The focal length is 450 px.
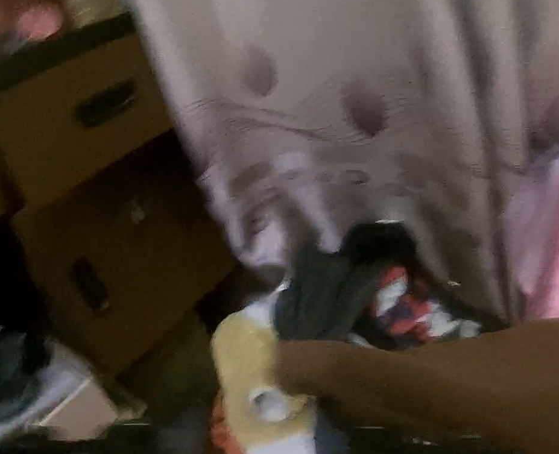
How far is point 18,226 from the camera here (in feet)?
1.58

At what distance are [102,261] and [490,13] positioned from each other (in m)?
0.54

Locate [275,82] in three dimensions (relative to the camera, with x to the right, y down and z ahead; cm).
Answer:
(-0.4, -19.6, 58.3)

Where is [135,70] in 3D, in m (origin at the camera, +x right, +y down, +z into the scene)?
(-0.174, -0.200, 0.517)

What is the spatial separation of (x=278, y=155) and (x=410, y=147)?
20.0 cm

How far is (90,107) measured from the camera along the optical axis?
1.584 ft

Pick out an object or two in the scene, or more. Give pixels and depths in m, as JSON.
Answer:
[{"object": "beige leaf-print curtain", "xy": [350, 46], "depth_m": 0.498}]

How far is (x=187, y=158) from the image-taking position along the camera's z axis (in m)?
0.62

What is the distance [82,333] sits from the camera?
1.838ft

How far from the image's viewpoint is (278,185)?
64.6cm

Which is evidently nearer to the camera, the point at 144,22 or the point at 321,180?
the point at 144,22

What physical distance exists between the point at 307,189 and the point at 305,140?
0.235ft

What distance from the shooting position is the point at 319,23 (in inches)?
19.82

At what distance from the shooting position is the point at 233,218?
618mm

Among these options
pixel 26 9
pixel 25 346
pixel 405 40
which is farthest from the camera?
pixel 25 346

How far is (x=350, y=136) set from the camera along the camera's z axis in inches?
22.55

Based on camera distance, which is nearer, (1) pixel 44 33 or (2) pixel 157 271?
(1) pixel 44 33

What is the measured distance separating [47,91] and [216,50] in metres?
0.23
